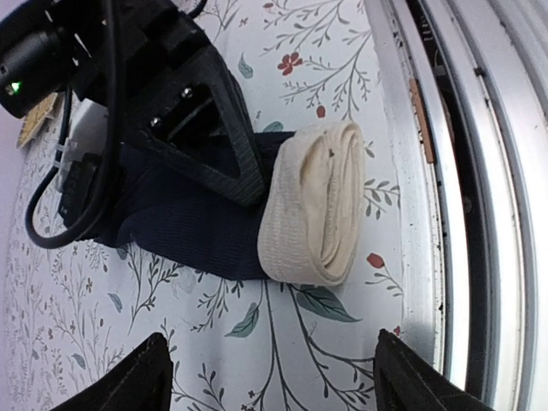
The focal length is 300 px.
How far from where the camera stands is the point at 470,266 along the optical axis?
0.404 feet

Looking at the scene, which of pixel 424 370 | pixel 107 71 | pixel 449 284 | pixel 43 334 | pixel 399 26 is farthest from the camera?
pixel 43 334

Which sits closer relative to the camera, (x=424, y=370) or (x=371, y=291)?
(x=424, y=370)

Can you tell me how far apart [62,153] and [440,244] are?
0.218 metres

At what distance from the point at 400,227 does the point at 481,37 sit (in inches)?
4.81

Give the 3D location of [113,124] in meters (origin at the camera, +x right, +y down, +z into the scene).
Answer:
(-0.066, -0.034, 0.108)

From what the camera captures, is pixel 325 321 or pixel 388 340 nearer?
pixel 388 340

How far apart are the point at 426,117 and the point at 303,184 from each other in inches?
3.74

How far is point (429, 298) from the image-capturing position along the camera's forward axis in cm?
12.4

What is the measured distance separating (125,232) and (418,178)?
0.197 metres

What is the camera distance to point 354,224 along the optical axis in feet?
0.442

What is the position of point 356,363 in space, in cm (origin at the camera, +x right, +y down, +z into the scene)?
(3.8, 7.3, 12.1)

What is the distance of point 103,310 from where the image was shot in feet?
0.726

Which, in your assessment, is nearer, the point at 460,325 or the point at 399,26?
the point at 460,325

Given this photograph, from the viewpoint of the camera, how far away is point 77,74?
11.0 centimetres

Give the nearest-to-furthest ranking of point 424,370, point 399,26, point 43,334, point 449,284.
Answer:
point 424,370 → point 449,284 → point 399,26 → point 43,334

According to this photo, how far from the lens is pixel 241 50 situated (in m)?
0.210

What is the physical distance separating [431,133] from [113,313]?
26.6 centimetres

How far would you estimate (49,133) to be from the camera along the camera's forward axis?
16.93 inches

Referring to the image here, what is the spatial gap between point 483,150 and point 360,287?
8.8 cm

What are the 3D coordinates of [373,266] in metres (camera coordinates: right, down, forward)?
(0.046, 0.028, 0.129)

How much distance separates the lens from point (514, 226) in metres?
0.101

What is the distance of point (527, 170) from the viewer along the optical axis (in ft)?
0.332
